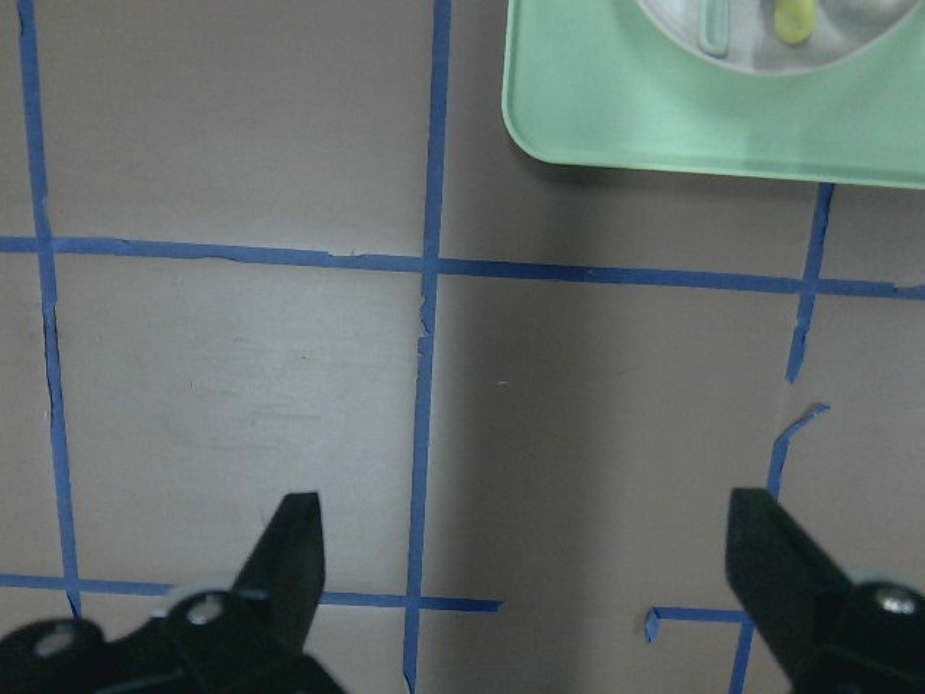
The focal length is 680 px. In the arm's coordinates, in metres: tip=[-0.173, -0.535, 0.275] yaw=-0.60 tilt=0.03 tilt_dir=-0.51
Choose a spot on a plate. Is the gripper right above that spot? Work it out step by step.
Plate: pixel (849, 25)
Spot straight below the gripper: (490, 317)
Error right in the image ≈ 0.204 m
Error up in the image ≈ 0.166 m
Image right, in the arm's axes = (cos(yaw), sin(yaw)) = (cos(-0.60), sin(-0.60)) = (0.825, -0.565)
Image up, in the arm's axes = (-sin(yaw), cos(yaw)) = (0.565, 0.825)
Move = error right × image right + error up × image up = 0.204 × (0.825, -0.565) + 0.166 × (0.565, 0.825) = (0.262, 0.022) m
Goal = tip + move = (-0.173, -0.535) + (0.262, 0.022) = (0.089, -0.513) m
Length of the move = √(0.262² + 0.022²) = 0.263 m
Lined up (within 0.02 m)? 0.263 ≥ 0.02, so no
